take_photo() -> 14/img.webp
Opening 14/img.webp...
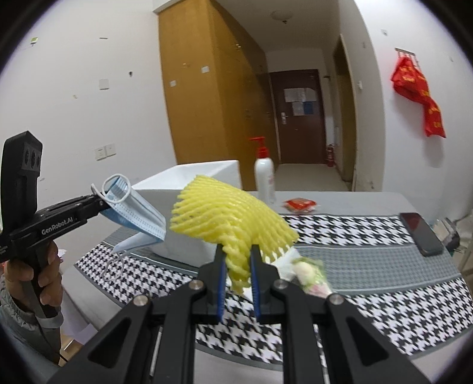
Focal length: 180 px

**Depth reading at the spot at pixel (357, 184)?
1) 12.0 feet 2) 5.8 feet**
2

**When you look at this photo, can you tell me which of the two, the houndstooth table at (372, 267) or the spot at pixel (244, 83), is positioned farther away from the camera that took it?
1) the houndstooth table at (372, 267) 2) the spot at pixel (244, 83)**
2

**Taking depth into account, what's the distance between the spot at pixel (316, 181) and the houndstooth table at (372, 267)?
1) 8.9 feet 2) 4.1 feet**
1

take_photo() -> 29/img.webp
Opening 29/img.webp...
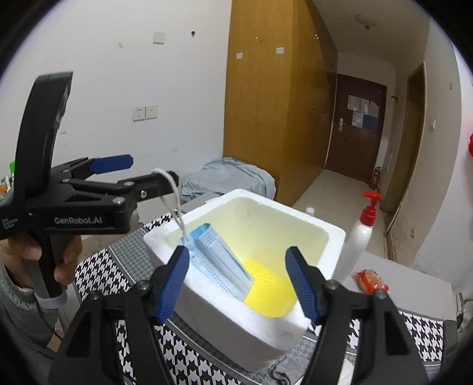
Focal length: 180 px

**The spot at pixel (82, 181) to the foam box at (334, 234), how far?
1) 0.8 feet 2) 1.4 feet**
1

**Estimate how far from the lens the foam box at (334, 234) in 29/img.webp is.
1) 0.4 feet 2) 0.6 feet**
2

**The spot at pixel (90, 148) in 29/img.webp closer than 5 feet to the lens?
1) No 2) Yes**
2

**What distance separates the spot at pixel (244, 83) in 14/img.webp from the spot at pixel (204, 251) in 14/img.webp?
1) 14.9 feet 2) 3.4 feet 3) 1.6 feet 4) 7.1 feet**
4

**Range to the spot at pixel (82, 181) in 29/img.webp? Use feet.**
0.3 feet

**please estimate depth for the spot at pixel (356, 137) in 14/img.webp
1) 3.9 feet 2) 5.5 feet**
2

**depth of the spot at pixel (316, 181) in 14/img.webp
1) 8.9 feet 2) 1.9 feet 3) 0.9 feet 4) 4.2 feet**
1

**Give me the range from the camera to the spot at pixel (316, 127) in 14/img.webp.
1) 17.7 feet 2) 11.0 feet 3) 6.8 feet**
2

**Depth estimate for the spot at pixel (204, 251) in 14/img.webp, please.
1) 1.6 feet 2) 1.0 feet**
2

